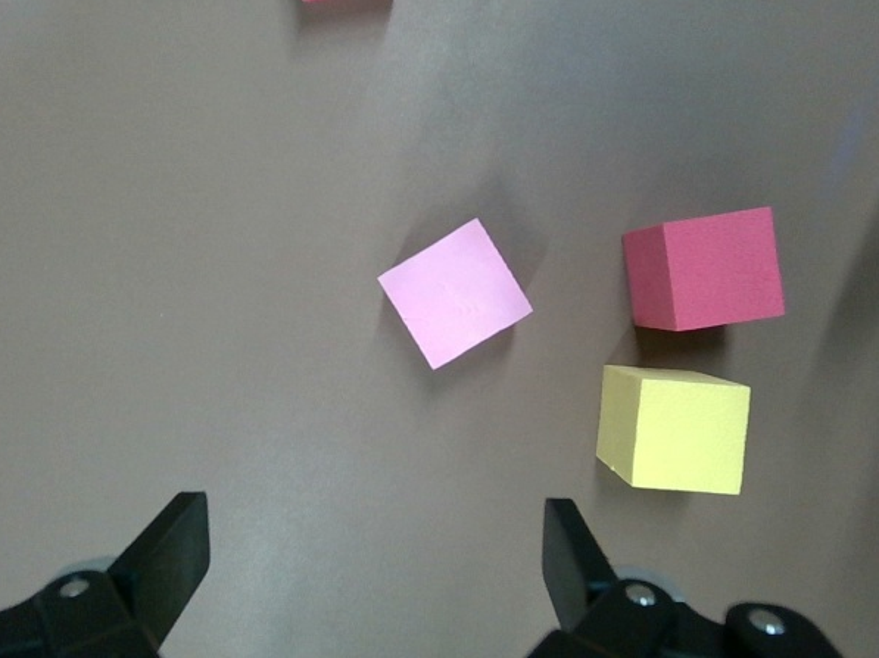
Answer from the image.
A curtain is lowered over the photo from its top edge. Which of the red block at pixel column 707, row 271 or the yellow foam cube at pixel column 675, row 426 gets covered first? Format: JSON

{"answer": "the red block"}

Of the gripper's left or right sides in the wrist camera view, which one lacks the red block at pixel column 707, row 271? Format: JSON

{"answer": "left"}

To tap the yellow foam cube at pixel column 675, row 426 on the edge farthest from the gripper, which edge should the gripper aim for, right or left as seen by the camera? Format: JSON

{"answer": "right"}

